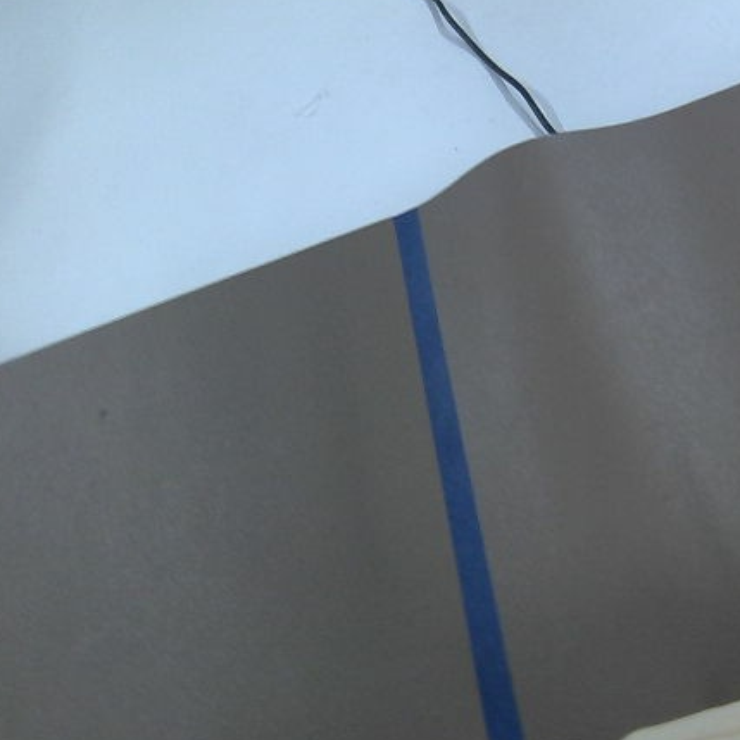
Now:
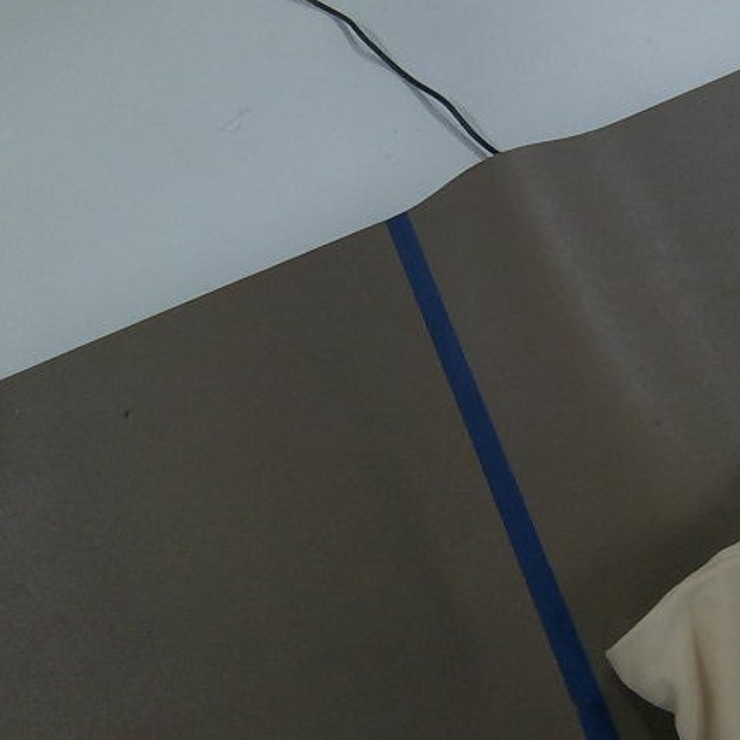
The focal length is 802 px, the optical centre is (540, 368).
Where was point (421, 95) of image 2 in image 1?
[500, 82]
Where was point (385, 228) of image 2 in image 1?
[391, 226]
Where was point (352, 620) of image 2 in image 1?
[272, 686]
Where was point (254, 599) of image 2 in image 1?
[179, 641]
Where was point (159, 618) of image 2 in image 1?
[85, 644]
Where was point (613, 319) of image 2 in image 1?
[631, 355]
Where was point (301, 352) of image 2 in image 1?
[279, 361]
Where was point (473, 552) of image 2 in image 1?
[417, 627]
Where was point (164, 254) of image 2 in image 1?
[222, 240]
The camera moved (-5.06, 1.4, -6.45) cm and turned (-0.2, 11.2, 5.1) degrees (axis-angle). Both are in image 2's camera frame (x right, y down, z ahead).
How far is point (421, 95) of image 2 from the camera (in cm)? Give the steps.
In image 1: (500, 82)
Lens distortion: small
Without the rotation = (500, 82) rotated by (0.2, -11.2, -5.1) degrees = (313, 81)
Shift in x = 313 − 421 = -108 px
Pixels from centre = 313 − 540 = -227 px
Depth = (focal length × move right − pixels from centre × move ahead) ÷ shift = (802 × (-5.06) − (-227) × (-6.45)) ÷ (-108) = (-4058.12 − 1464.15) ÷ (-108) = -5522.27 ÷ (-108) = 51.1 cm
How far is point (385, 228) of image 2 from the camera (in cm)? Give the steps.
In image 1: (391, 226)
Lens distortion: small
Without the rotation = (391, 226) rotated by (0.2, -11.2, -5.1) degrees = (207, 236)
Shift in x = 207 − 385 = -178 px
Pixels from centre = 207 − 540 = -333 px
Depth = (focal length × move right − pixels from centre × move ahead) ÷ shift = (802 × (-5.06) − (-333) × (-6.45)) ÷ (-178) = (-4058.12 − 2147.85) ÷ (-178) = -6205.97 ÷ (-178) = 34.9 cm
